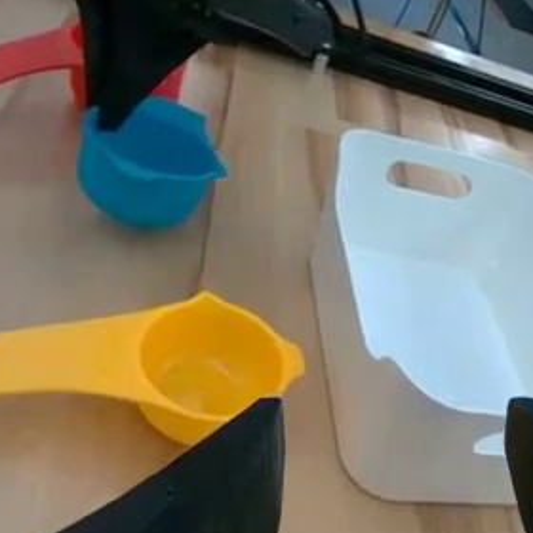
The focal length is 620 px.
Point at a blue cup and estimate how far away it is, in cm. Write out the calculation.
Pixel: (157, 189)
Opposite edges: (78, 162), (221, 162)
Apparent size = 221 - 78 = 143 px
True size ≈ 7.6 cm
Depth = focal length × true size / apparent size = 620 × 7.6 / 143 = 33.0 cm
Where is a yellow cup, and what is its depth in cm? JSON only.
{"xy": [191, 358], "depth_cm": 29.3}
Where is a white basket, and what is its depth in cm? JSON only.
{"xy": [471, 311], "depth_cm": 41.3}
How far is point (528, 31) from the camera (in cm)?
431.3
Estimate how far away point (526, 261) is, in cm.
39.6
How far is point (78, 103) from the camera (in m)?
0.424
